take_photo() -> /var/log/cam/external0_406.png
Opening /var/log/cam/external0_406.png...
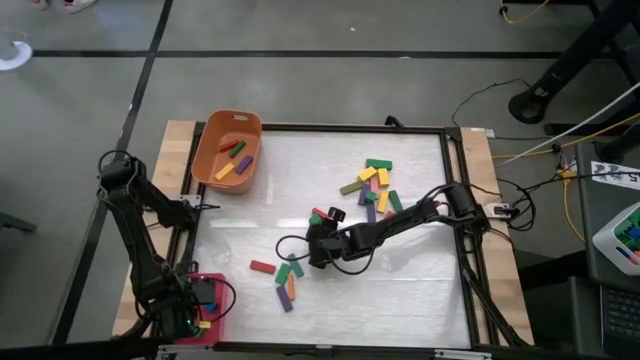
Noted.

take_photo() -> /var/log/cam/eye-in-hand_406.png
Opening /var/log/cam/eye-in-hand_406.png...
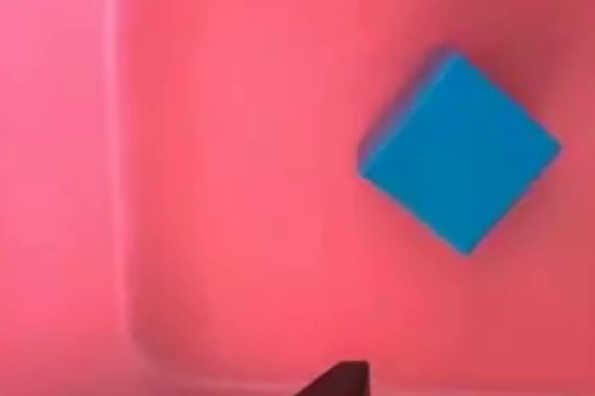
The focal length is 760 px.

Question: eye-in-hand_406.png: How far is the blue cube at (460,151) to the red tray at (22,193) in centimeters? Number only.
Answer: 8.4

